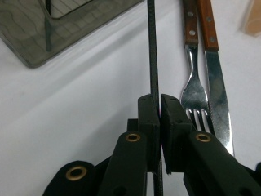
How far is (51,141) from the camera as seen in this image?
0.132 meters

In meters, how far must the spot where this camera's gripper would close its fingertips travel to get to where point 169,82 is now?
0.049

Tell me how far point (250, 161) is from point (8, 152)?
17.4cm

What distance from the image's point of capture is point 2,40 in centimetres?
17.3

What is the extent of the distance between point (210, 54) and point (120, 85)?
0.291 feet

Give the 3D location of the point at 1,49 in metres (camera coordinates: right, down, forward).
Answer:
(-0.118, -0.045, 0.169)

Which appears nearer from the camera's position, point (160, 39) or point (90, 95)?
point (90, 95)

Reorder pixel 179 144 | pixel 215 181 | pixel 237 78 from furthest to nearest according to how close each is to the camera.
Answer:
pixel 237 78, pixel 179 144, pixel 215 181

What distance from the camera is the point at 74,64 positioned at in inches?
6.36

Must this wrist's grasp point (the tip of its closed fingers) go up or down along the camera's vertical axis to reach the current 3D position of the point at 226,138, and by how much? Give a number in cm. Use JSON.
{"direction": "down", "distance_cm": 2.4}

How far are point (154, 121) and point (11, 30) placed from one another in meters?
0.115

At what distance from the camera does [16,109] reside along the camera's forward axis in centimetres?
14.2

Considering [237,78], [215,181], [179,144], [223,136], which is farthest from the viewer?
[237,78]

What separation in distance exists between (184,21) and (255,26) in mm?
75

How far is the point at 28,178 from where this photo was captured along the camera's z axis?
0.121 meters

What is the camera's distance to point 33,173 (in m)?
0.122

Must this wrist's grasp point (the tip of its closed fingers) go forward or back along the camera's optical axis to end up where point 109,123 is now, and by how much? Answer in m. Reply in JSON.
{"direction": "forward", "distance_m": 0.025}

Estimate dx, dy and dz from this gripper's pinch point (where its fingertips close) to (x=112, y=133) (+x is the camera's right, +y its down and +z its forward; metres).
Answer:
(-0.030, 0.019, 0.021)

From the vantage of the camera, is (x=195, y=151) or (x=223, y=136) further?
(x=223, y=136)

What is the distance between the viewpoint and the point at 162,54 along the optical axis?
167 mm

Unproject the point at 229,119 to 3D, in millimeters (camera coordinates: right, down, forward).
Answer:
(80, 17, 138)

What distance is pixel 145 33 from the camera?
0.178 metres

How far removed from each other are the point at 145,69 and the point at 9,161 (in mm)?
123

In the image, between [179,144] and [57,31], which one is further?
[57,31]

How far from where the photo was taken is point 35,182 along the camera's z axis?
0.120 metres

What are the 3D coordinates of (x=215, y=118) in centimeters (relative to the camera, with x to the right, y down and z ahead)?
(6.8, 1.7, 13.7)

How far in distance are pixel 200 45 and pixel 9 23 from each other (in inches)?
6.13
